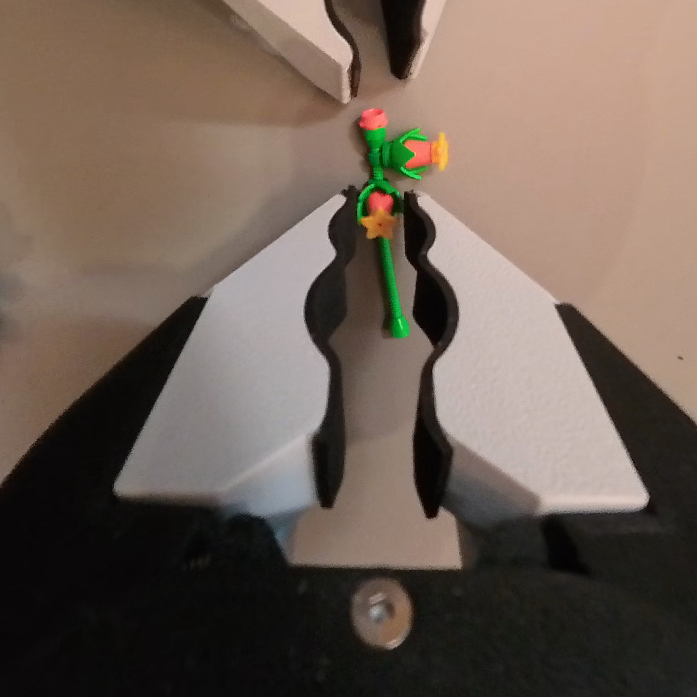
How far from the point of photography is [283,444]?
7.4cm

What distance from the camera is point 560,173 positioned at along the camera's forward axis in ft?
0.486

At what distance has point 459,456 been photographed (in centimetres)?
7.2

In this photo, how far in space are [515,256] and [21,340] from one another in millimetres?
164

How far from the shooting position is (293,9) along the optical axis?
0.093m

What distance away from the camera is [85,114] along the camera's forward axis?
0.147m

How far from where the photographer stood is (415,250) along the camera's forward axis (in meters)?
0.123

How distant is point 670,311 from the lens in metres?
0.170

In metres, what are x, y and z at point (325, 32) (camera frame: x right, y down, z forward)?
(-0.005, -0.066, 0.102)

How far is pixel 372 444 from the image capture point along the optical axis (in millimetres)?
203

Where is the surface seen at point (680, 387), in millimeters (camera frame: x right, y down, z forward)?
(116, 12, 185)

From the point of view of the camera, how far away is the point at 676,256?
16.0cm

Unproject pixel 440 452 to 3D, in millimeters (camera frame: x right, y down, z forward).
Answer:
(13, 13, 75)

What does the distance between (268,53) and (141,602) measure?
0.428ft
